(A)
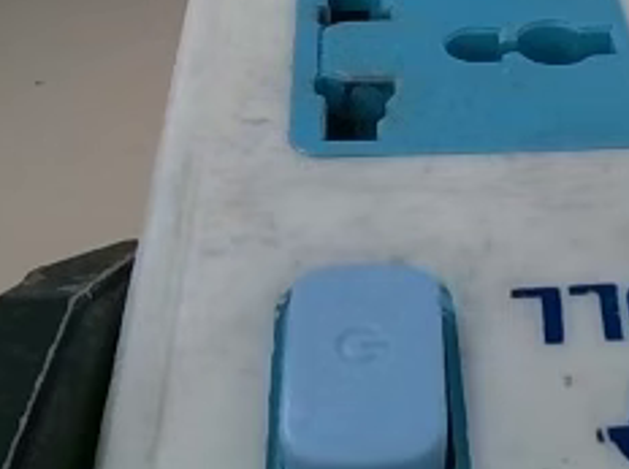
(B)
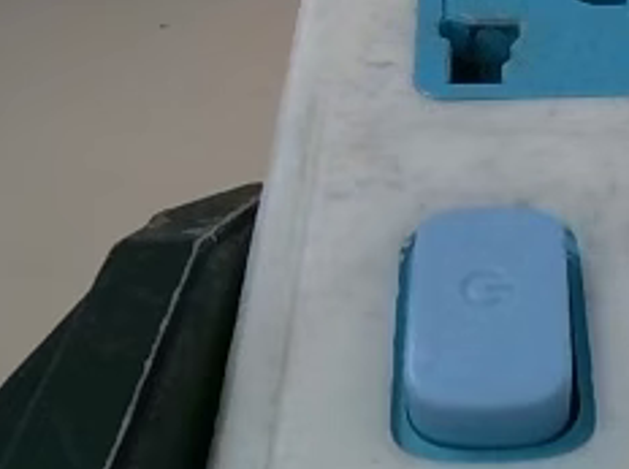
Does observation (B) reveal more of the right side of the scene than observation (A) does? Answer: no
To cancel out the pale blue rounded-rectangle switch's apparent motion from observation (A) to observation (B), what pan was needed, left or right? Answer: right
